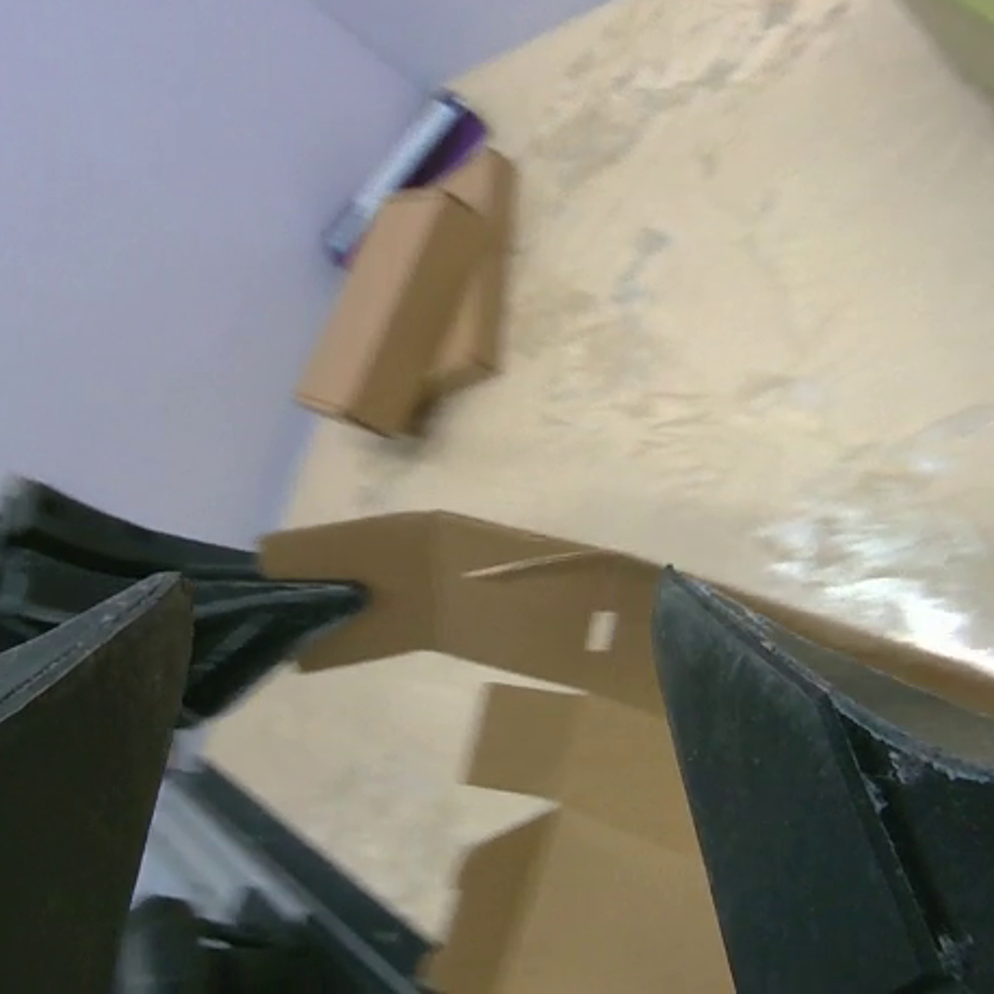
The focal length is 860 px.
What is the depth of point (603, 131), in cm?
63.6
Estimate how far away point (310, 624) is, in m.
0.309
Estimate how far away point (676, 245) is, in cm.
53.8
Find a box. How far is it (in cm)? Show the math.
Position in the image: (367, 377)
Edge pixels: (349, 421), (449, 195)
Apparent span = sqrt((449 - 349)^2 + (421 - 195)^2) = 247 px
Actual span ≈ 17.9 cm
Distance from the camera = focal length * actual span / apparent span = 860 * 17.9 / 247 = 62.3 cm
